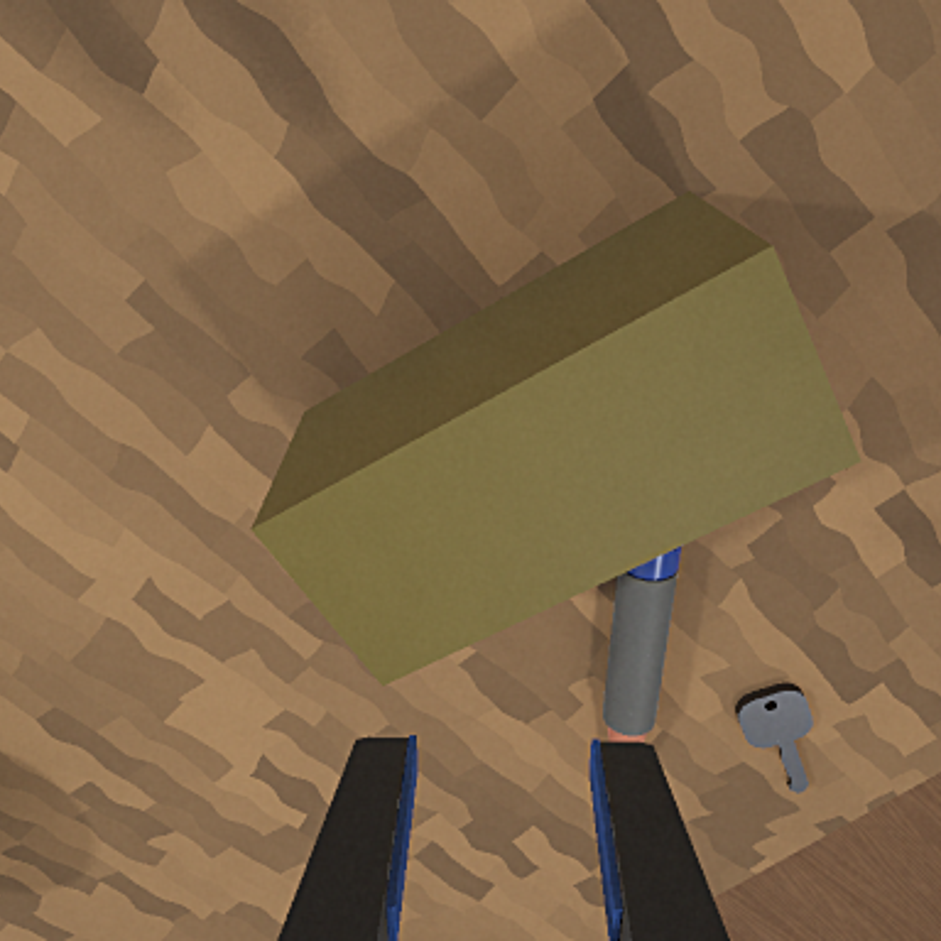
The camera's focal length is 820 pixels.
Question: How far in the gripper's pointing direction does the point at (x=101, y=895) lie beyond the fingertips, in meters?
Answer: 0.110 m

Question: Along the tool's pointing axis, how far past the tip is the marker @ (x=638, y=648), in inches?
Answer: 3.9 in

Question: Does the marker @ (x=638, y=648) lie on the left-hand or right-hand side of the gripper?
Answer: right

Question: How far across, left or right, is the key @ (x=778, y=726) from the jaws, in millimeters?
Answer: 88 mm right

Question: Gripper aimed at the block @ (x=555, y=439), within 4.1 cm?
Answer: yes

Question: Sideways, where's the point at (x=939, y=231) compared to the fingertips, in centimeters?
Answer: 10.2 cm right

